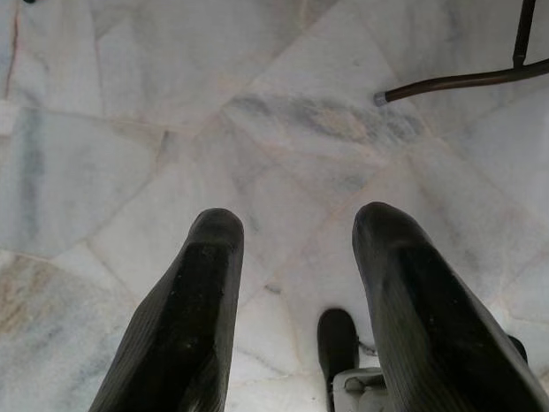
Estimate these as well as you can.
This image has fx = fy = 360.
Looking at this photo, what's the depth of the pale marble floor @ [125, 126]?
754 mm
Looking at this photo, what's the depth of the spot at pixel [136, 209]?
714 mm
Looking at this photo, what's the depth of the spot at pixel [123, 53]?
804 mm
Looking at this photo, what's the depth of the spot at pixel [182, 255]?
72 mm
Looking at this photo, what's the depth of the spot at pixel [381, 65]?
727 mm
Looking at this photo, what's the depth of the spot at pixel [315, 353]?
634 mm
